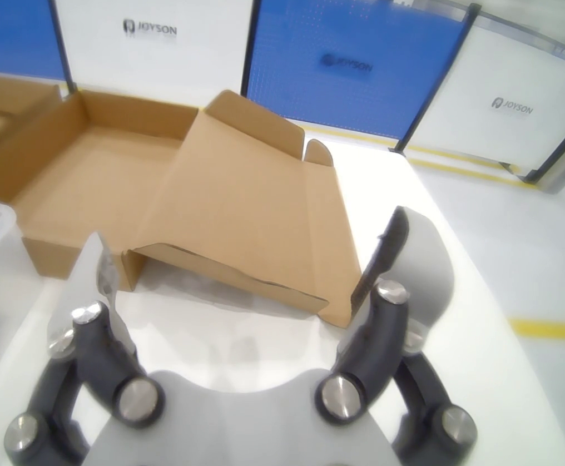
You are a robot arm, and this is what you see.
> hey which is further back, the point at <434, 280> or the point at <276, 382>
the point at <276, 382>
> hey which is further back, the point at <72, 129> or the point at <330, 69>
the point at <330, 69>
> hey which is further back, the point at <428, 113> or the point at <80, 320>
the point at <428, 113>
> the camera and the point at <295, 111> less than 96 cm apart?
no
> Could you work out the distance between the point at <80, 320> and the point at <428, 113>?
299.3 cm
